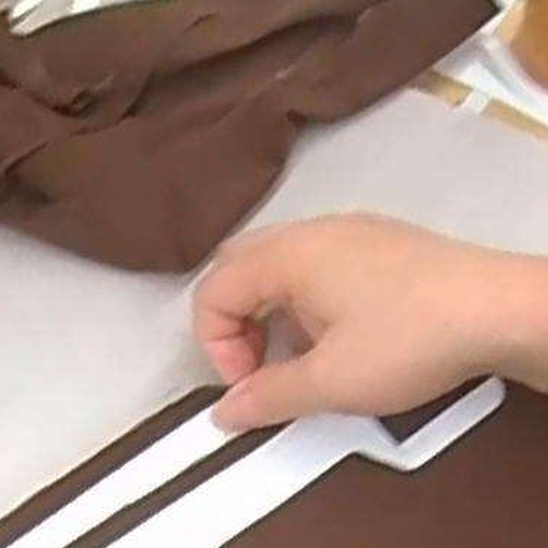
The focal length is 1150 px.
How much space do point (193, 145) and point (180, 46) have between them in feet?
0.193

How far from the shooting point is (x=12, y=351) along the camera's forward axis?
448 mm

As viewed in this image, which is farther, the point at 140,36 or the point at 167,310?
the point at 140,36

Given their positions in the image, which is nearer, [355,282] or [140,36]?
[355,282]

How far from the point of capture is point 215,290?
408 mm

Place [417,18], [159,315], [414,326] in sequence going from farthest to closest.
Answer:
[417,18] > [159,315] > [414,326]

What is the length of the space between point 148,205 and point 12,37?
0.106 m

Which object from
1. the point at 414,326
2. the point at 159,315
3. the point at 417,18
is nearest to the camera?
the point at 414,326

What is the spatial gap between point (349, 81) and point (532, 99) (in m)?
0.083

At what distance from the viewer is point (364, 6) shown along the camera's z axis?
50.1 cm

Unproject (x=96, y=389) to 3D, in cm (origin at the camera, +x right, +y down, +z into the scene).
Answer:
(-6.6, 4.3, 43.2)

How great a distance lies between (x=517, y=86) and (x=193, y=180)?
6.02 inches

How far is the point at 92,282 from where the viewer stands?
0.462 metres

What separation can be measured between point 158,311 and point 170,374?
0.095 ft

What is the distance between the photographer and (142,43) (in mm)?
507

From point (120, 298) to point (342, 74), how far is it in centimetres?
13.7

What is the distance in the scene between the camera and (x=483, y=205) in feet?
1.720

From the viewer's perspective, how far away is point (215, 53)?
0.504 meters

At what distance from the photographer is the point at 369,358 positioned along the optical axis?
377 millimetres

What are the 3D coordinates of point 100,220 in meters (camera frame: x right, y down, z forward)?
(-0.070, -0.022, 0.470)

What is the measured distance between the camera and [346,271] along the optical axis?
37.8 centimetres

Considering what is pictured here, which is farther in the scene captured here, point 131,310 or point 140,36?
point 140,36

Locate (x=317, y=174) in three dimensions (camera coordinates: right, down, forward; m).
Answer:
(0.021, -0.047, 0.546)
